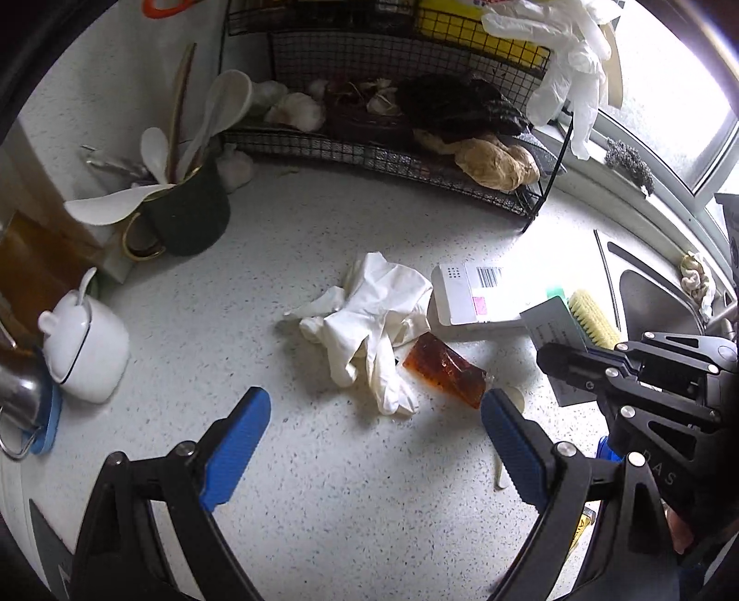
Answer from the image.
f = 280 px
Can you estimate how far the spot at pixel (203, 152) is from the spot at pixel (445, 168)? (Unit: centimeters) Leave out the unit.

24

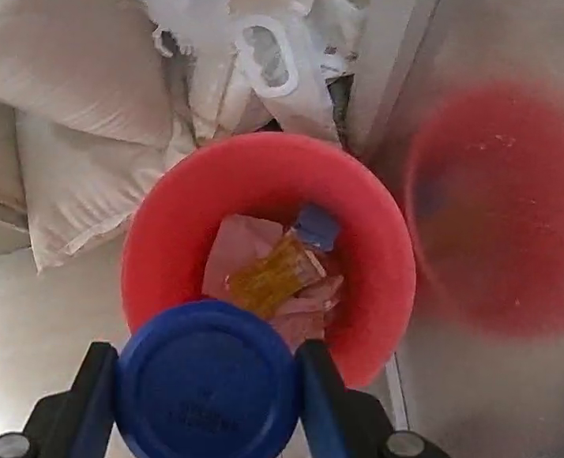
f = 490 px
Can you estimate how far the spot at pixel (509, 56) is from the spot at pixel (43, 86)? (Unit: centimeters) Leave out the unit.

31

